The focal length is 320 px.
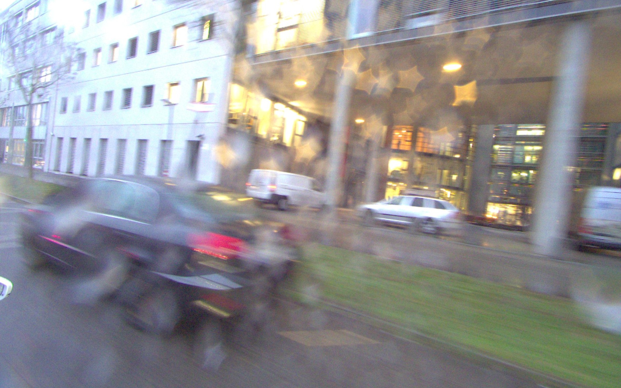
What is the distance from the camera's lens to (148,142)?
20.8 metres

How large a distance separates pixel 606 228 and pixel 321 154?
19674 millimetres

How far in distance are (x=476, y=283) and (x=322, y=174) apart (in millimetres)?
23543

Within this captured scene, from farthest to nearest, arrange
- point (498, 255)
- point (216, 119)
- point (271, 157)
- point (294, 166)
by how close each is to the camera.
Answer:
point (294, 166) → point (271, 157) → point (216, 119) → point (498, 255)

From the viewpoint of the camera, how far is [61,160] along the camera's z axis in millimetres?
28129

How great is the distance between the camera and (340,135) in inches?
558

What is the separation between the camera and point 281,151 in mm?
23184

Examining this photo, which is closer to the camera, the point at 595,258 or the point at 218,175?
the point at 595,258

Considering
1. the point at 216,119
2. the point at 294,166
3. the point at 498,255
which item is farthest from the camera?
the point at 294,166

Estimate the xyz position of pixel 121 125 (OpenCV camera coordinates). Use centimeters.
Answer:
(-1357, -527, 2277)

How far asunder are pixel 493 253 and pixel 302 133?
61.9ft

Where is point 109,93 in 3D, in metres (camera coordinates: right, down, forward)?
(-15.69, -8.09, 24.68)

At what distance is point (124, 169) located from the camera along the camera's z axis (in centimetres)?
2227

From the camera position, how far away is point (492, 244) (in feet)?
38.0

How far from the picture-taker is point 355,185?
34514 mm

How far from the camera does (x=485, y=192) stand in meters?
40.0

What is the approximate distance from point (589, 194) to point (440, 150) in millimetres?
28423

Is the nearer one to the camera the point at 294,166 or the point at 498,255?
the point at 498,255

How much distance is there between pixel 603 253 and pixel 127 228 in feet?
56.5

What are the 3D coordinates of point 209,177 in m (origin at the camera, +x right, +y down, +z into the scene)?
(-5.57, -1.33, 17.37)

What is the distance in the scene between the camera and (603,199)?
1194 cm

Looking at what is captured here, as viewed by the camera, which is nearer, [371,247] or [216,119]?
[371,247]

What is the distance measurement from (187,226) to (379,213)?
11511 mm
